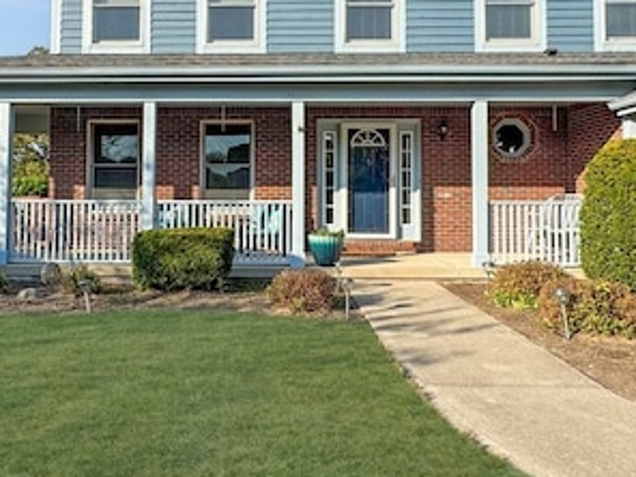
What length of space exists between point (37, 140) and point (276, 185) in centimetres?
2328

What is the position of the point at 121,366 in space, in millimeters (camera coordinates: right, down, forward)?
(-1716, 1091, 5866)

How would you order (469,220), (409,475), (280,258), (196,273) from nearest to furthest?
(409,475)
(196,273)
(280,258)
(469,220)

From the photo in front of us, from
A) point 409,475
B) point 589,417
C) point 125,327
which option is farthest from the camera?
point 125,327

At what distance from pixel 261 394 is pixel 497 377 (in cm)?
197

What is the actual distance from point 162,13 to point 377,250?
6148 millimetres

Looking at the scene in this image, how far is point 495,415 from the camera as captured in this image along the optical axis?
4.86 metres

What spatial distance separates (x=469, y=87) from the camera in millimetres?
11058

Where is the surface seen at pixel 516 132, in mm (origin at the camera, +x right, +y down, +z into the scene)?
(3831, -2112, 13402)

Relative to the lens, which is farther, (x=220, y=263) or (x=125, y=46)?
(x=125, y=46)

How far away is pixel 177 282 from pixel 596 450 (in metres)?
6.25

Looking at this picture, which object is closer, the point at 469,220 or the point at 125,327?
the point at 125,327

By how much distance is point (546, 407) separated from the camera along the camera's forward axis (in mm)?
5080

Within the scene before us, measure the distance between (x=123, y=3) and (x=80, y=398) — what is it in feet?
31.4

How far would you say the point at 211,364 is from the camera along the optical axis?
234 inches

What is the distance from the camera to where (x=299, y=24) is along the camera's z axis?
12.5 m

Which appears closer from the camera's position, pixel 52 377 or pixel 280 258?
pixel 52 377

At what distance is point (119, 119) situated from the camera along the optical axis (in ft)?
43.2

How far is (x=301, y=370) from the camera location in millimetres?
5803

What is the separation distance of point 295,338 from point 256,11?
7.81 metres

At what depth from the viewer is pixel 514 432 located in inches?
179

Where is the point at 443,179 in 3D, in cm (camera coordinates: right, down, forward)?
(241, -119, 1341)

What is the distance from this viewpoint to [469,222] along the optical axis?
1343cm
